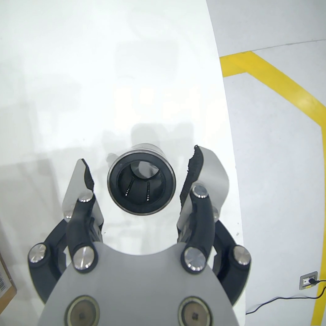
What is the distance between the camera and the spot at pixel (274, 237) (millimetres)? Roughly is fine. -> 879 millimeters
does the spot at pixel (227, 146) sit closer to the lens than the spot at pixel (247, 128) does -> yes
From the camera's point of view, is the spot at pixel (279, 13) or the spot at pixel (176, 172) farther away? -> the spot at pixel (279, 13)
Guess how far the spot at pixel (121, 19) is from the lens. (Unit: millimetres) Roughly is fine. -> 138 millimeters
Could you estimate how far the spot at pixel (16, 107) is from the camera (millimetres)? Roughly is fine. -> 150 millimeters
